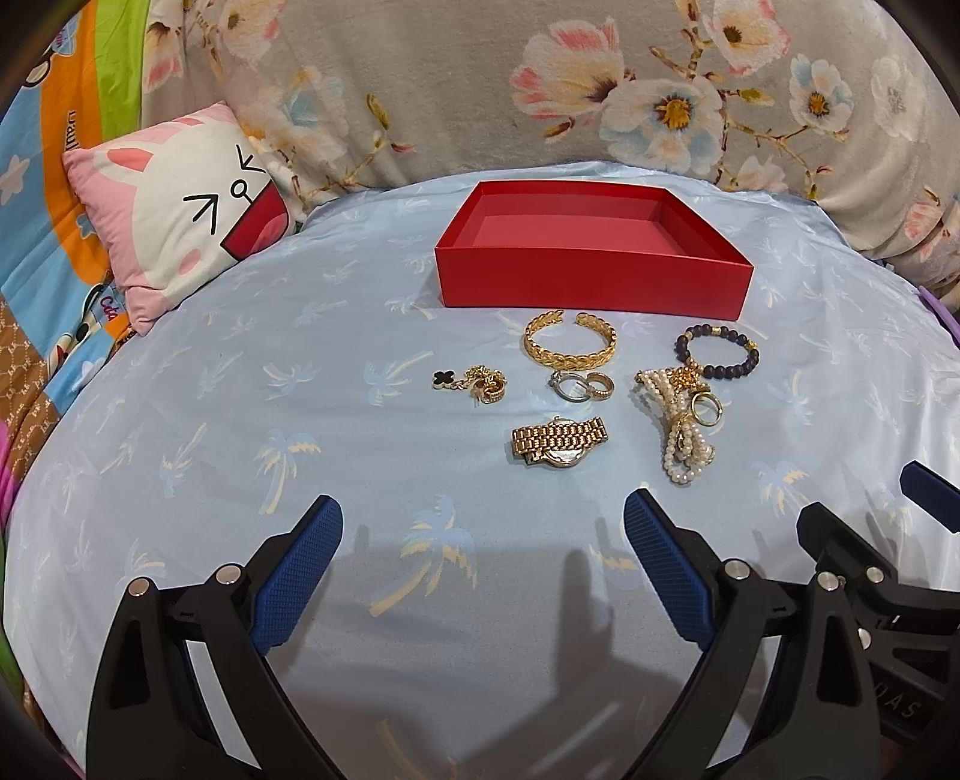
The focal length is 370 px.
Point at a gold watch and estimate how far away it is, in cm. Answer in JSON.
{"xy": [558, 440], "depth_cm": 16.3}
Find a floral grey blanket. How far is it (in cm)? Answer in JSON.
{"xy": [600, 90], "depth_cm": 40.5}
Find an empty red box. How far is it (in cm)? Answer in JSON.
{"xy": [591, 282], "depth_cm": 23.7}
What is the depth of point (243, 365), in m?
0.248
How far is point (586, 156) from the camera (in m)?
0.507
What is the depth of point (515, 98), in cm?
43.8
